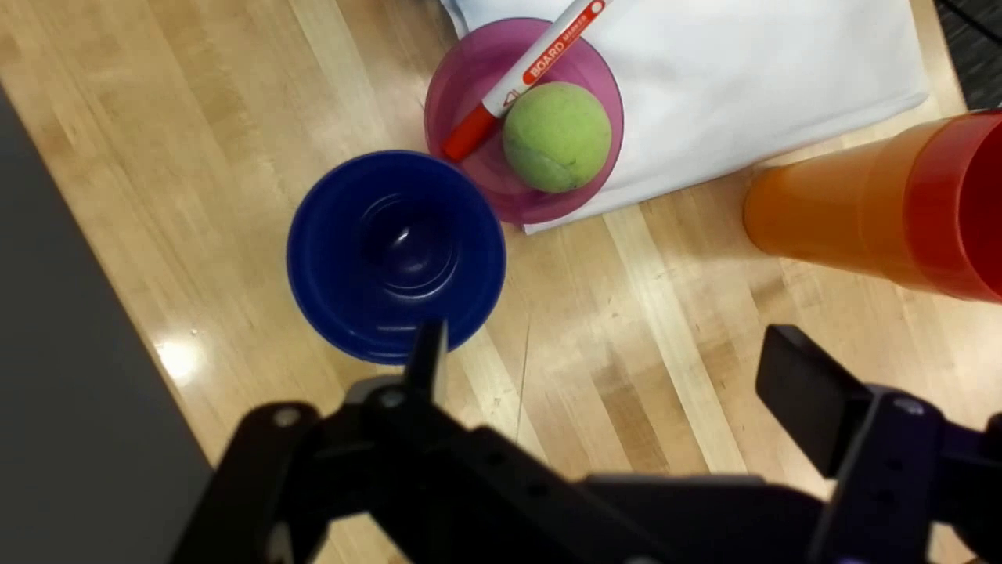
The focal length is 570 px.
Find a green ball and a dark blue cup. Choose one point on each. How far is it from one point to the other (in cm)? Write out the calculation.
Green ball: pixel (558, 128), depth ≈ 32.3 cm
Dark blue cup: pixel (394, 257), depth ≈ 28.5 cm
Difference across the image ≈ 11.3 cm
Depth difference = 32.3 − 28.5 = 3.8 cm
Distance = √(difference across the image² + depth difference²) = √(11.3² + 3.8²) = 11.9 cm
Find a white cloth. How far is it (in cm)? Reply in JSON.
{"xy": [753, 77], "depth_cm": 39.9}
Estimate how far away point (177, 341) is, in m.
0.381
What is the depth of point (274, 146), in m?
0.376
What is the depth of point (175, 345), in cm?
38.1
